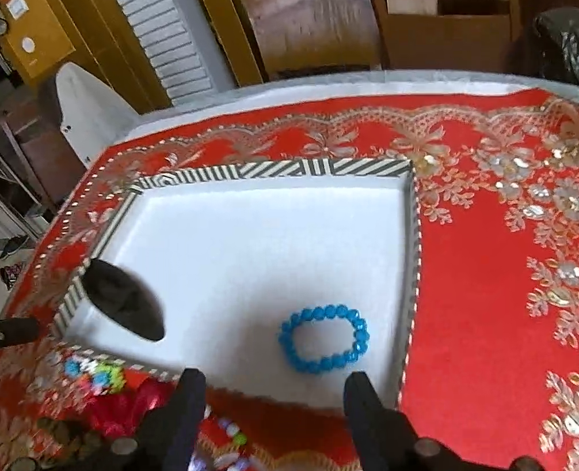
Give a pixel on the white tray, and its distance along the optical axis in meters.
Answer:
(265, 217), 0.357 meters

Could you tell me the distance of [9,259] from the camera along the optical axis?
2012 mm

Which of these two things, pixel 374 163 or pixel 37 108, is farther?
pixel 37 108

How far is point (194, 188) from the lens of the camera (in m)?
0.412

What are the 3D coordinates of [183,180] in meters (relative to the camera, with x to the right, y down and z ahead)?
(-0.126, -0.068, 0.407)

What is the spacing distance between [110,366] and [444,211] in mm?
343

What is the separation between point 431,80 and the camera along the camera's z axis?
1.591 feet

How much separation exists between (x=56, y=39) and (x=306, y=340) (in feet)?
4.179

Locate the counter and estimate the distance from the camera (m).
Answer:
(547, 298), 0.228 m

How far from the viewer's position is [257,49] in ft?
3.286

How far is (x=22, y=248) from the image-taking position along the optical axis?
2.036 meters

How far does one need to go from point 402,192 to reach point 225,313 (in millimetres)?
202

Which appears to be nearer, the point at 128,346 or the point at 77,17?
the point at 128,346

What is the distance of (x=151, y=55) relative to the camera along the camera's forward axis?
1.042 meters

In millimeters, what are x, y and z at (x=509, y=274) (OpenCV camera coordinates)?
(184, 26, 251)

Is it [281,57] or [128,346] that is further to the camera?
[281,57]

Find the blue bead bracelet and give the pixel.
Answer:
(325, 339)

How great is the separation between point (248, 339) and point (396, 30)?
806 millimetres

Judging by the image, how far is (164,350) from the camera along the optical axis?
28.2 centimetres

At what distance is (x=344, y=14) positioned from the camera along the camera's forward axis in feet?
2.620
